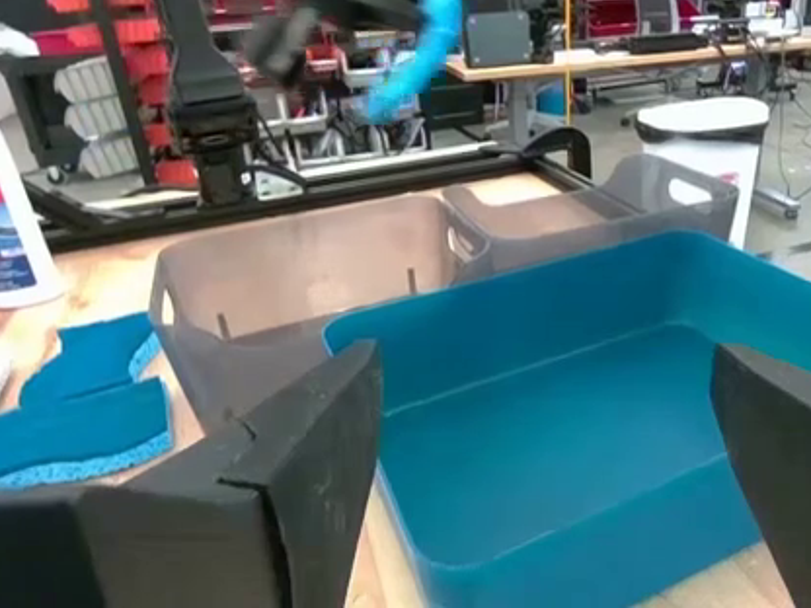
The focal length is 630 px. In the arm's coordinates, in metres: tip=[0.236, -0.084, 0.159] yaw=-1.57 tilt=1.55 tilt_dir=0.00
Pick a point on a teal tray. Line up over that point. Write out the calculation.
Teal tray: pixel (652, 375)
Going straight down, the gripper lands: below the picture
Offset right in the picture ≈ 0.076 m
Offset up in the picture ≈ 0.242 m
Picture right, in the arm's axes = (cos(yaw), sin(yaw)) = (cos(-1.57), sin(-1.57)) = (0.001, -1.000)
Picture up, in the arm's axes = (-sin(yaw), cos(yaw)) = (1.000, 0.001)
Move = offset right × picture right + offset up × picture up = 0.076 × (0.001, -1.000) + 0.242 × (1.000, 0.001) = (0.242, -0.076) m
Goal = tip + move = (0.236, -0.084) + (0.242, -0.076) = (0.478, -0.160) m
Length of the move = √(0.242² + (-0.076)²) = 0.254 m
Lined up already (within 0.02 m)? 0.254 ≥ 0.02, so no
